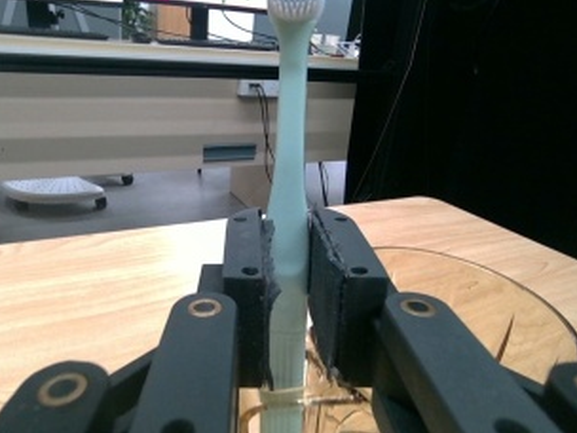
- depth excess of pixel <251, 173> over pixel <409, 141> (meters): 0.54
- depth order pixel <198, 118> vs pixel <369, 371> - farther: pixel <198, 118>
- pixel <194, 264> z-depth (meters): 0.34
